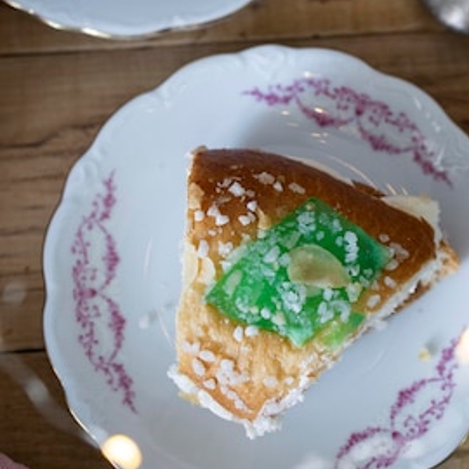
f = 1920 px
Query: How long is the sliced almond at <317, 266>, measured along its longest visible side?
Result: 2.0 cm.
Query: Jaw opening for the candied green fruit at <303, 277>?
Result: 4.5 cm.
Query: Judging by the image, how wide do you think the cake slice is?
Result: 8.0 cm.
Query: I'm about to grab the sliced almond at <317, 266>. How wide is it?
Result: 1.3 cm.
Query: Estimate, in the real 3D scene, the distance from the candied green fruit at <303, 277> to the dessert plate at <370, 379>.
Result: 6.3 cm.
